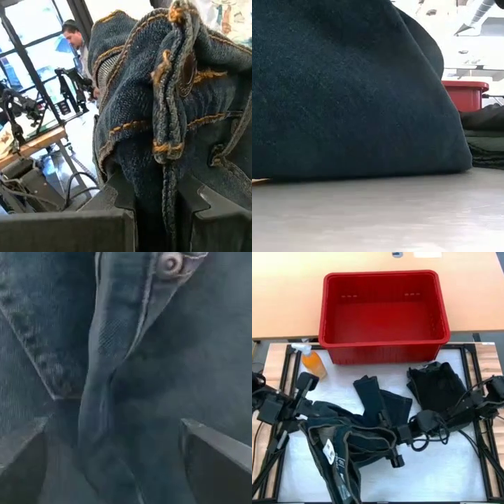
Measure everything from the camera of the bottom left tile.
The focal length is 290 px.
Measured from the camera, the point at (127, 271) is 11.2 cm away.
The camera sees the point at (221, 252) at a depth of 14.7 cm.
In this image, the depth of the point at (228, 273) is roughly 14.9 cm.
